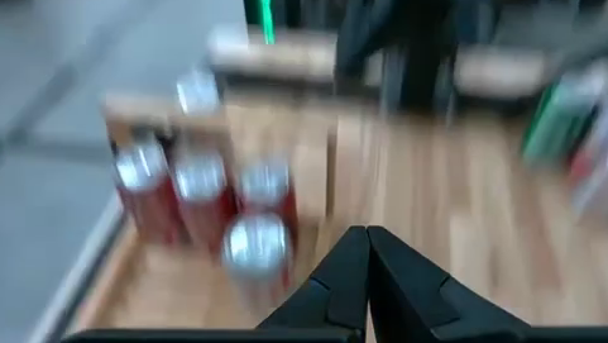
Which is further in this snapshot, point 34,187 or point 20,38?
point 20,38

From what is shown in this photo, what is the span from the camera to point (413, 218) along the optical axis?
21.16 inches

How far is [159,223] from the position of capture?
0.48 m

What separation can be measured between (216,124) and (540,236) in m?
0.42

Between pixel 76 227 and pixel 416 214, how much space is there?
57.13 inches

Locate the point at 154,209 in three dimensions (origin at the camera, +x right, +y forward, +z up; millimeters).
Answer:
(-163, 460, -42)

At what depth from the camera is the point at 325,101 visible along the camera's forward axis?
706 mm

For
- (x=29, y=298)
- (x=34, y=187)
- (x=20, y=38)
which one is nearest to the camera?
(x=29, y=298)

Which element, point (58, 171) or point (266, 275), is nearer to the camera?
point (266, 275)

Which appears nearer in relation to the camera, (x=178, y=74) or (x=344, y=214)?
(x=344, y=214)

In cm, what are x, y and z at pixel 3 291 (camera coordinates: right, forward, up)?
(-99.8, 141.5, -40.0)

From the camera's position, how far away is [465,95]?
26.31 inches

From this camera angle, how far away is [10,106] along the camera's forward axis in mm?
2116

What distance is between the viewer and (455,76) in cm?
65.8

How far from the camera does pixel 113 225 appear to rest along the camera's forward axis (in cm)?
53.1

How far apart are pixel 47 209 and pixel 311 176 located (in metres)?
1.47

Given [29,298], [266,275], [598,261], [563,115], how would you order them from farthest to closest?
[29,298] → [563,115] → [598,261] → [266,275]

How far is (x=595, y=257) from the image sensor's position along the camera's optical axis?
0.48 m

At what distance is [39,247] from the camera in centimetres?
152.7

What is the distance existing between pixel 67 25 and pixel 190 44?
854 millimetres

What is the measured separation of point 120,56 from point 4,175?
0.93 meters

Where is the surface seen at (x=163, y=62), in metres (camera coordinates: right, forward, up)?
(-0.779, 2.341, 0.607)

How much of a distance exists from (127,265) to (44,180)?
153.2cm
